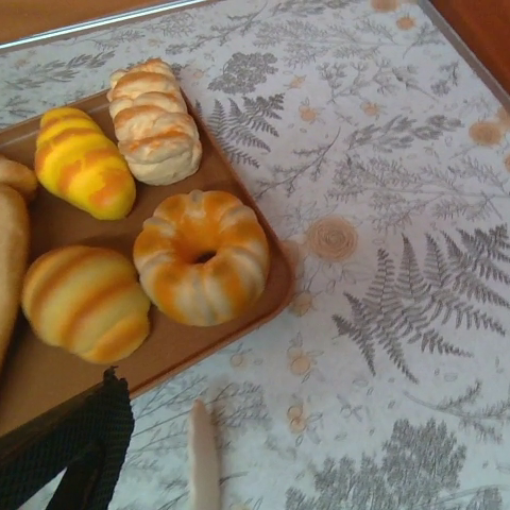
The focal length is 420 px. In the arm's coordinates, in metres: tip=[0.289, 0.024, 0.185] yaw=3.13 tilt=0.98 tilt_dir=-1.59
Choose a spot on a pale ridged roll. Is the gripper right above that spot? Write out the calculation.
Pale ridged roll: pixel (154, 120)
Spot straight below the gripper: (325, 453)
Offset right in the picture: about -0.126 m
Offset up in the picture: about 0.226 m
Picture right, in the arm's axes = (cos(yaw), sin(yaw)) = (cos(3.13), sin(3.13)) = (-1.000, 0.012)
Picture up, in the arm's axes = (-sin(yaw), cos(yaw)) = (-0.012, -1.000)
Move = offset right * picture right + offset up * picture up = -0.126 * (-1.000, 0.012) + 0.226 * (-0.012, -1.000) = (0.123, -0.228) m
Goal = tip + move = (0.289, 0.024) + (0.123, -0.228) = (0.412, -0.204) m
Length of the move = sqrt(0.123^2 + (-0.228)^2) = 0.259 m
Lined up (within 0.02 m)? 0.259 >= 0.02, so no
